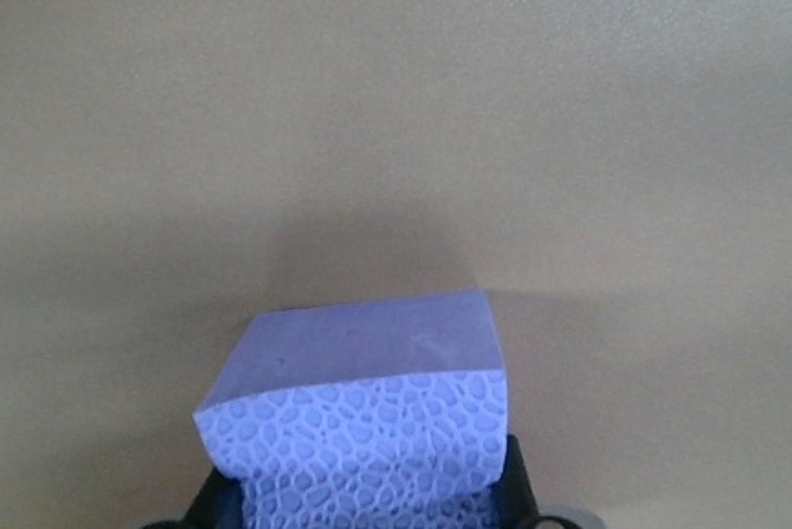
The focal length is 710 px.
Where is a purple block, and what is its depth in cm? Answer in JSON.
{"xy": [368, 456], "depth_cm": 13.4}
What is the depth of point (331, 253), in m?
0.19
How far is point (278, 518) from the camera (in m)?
0.14
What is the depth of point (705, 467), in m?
0.20
